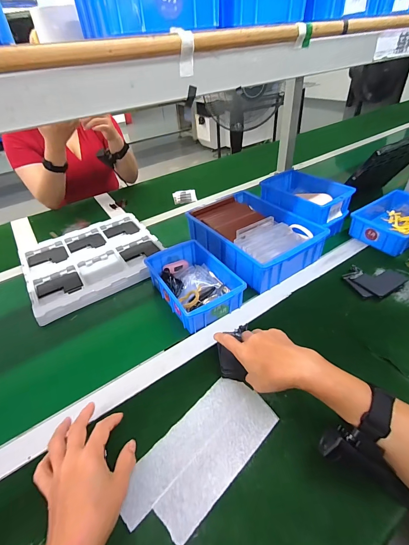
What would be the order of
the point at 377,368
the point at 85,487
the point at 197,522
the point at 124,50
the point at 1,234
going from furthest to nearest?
the point at 1,234 → the point at 377,368 → the point at 197,522 → the point at 85,487 → the point at 124,50

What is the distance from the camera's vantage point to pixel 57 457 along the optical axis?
331 millimetres

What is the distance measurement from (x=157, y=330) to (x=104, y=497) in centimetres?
36.8

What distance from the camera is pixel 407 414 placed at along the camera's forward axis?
1.079 ft

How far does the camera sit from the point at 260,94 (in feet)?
4.129

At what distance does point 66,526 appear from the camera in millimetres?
274

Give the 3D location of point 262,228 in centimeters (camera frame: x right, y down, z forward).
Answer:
(13.2, -10.2, 63.8)

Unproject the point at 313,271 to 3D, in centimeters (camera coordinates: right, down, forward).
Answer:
(25.7, -0.5, 66.7)

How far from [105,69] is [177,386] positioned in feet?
1.407

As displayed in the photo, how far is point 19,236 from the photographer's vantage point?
812 mm

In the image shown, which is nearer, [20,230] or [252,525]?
[252,525]

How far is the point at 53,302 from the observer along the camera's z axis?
1.884 ft

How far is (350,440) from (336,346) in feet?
0.652

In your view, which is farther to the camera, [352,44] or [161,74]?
[352,44]

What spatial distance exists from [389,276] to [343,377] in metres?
0.370

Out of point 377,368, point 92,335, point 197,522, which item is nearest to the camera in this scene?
point 197,522

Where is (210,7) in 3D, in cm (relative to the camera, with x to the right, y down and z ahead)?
(0.7, -27.9, 27.8)

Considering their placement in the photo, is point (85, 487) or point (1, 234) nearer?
point (85, 487)

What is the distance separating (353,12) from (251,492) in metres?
0.644

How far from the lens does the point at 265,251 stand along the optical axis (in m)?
0.596

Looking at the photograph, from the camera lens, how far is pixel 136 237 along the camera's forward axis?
738mm

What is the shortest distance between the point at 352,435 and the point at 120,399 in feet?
1.023

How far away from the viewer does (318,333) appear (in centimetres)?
52.6
